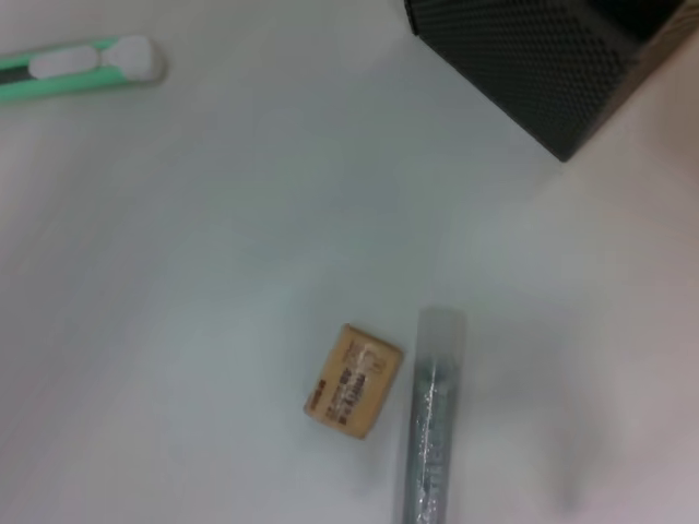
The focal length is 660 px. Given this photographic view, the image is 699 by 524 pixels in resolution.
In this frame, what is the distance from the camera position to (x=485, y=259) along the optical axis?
0.225 metres

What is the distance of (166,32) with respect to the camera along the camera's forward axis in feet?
0.819

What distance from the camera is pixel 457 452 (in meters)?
0.223

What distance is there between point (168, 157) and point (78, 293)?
0.061 meters

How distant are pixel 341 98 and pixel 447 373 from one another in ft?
0.340

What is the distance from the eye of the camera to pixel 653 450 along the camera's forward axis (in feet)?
0.699

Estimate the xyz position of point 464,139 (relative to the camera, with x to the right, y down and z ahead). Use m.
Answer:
(0.037, -0.043, 0.228)

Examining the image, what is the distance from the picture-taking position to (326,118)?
23.7 cm

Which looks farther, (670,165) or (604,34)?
(670,165)

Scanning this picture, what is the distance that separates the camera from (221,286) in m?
0.240

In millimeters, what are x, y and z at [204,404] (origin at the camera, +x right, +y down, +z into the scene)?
(-55, 51, 239)

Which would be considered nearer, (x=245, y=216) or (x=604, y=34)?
(x=604, y=34)

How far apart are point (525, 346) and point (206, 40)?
0.522ft

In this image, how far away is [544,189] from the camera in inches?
8.78

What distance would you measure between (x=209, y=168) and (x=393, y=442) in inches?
4.66

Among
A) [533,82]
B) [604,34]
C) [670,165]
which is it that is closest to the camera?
[604,34]

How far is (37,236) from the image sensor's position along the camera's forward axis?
25.4cm

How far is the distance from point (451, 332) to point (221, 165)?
10.3cm

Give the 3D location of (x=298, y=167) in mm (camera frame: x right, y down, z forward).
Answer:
(-21, -35, 238)

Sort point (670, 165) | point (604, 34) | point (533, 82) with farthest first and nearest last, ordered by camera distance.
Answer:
point (670, 165) > point (533, 82) > point (604, 34)

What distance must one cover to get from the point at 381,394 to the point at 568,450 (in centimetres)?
6.3

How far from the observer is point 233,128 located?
24.3cm

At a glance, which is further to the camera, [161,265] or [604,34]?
[161,265]
